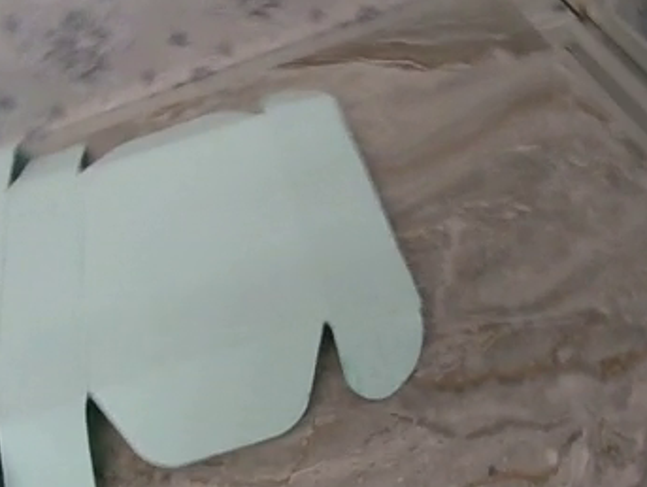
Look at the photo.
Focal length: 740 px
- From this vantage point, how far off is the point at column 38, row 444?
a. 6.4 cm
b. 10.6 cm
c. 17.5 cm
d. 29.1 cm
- d.
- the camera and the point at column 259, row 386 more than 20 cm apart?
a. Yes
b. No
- a.
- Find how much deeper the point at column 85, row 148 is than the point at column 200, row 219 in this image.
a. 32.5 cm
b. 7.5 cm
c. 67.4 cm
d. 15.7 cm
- b.
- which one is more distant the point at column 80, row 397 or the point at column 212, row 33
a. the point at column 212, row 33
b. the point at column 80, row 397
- a.
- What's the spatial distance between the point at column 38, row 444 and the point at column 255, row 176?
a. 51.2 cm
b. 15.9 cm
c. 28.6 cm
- b.
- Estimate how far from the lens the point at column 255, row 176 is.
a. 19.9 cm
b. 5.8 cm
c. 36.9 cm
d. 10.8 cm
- c.
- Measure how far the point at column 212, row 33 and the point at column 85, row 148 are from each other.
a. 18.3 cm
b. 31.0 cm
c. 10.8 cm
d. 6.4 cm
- c.
